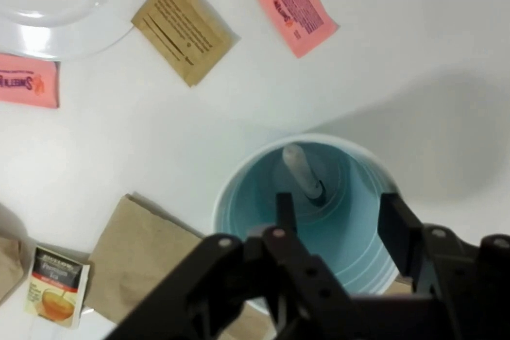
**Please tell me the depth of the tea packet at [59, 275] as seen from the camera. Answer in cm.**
29.7

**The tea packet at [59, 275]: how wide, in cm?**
4.9

